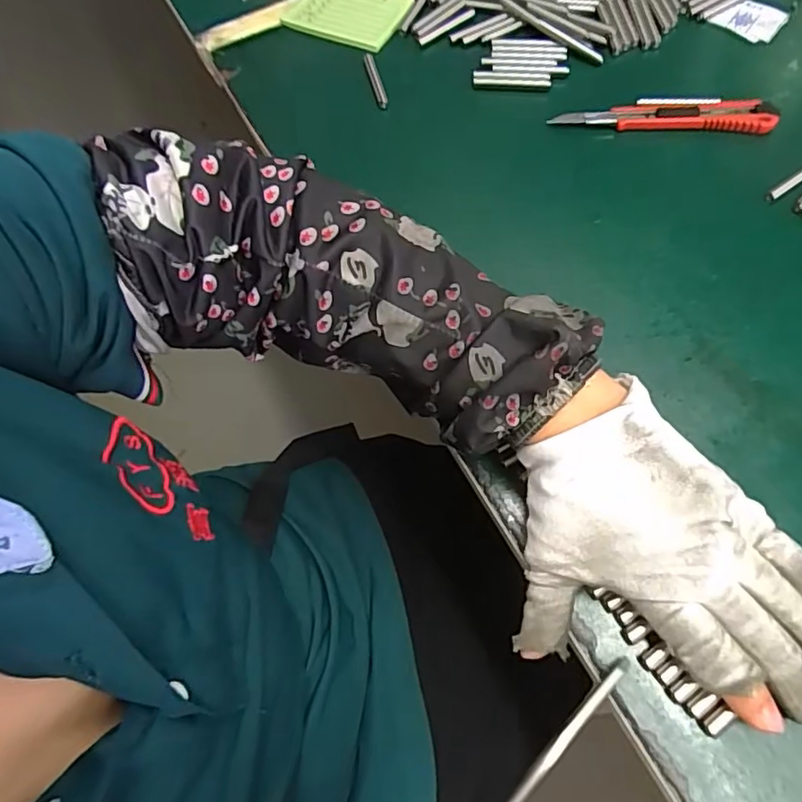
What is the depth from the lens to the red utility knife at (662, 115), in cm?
40.0
